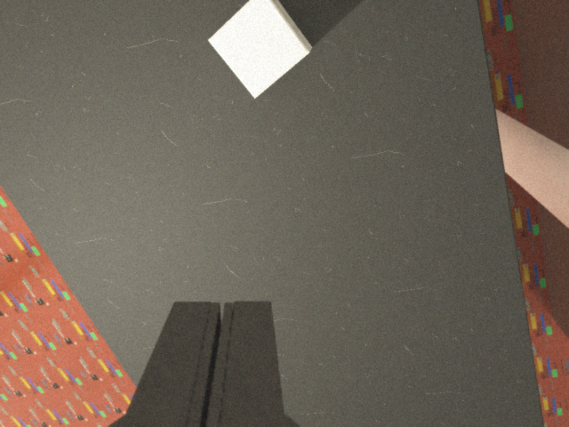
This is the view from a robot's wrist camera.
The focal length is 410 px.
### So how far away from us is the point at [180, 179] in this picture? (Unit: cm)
44.3

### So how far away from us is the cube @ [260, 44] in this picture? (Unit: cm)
32.3

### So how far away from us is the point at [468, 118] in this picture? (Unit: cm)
38.7

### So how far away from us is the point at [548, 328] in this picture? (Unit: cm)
149.3

